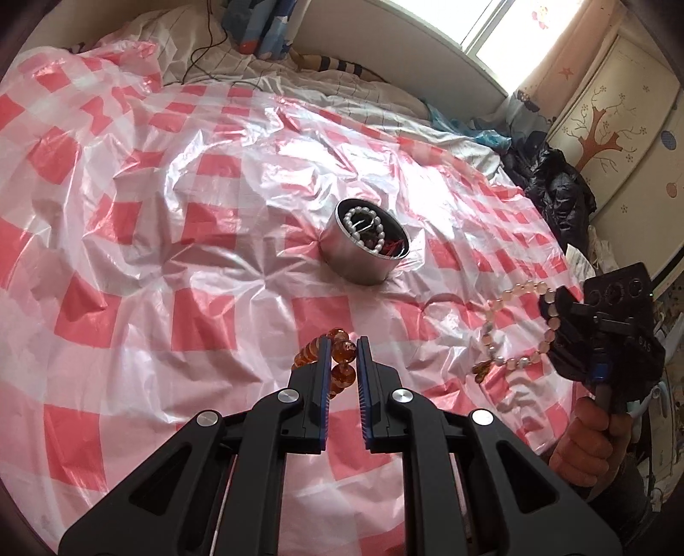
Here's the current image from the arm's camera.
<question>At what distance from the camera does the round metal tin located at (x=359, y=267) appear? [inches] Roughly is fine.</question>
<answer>The depth is 11in.</answer>
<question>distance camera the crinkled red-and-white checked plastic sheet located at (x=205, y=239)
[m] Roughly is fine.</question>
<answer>0.23m or so.</answer>
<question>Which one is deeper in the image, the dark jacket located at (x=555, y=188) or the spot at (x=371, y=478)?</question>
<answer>It would be the dark jacket located at (x=555, y=188).</answer>
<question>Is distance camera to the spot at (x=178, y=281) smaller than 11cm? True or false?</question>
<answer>false</answer>
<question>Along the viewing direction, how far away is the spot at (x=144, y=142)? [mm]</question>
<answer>I'd say 253mm.</answer>
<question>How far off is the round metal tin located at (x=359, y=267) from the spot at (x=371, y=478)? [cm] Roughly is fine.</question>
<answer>Around 20cm, point to point.</answer>
